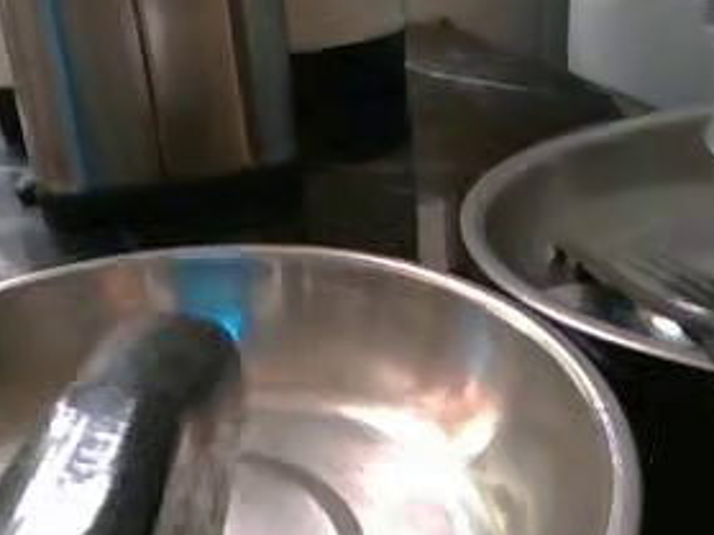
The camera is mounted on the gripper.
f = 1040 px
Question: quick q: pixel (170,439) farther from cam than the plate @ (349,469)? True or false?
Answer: false

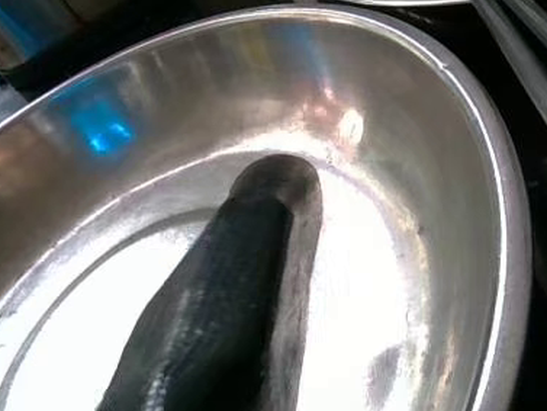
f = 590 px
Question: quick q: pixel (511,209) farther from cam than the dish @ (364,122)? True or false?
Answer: false

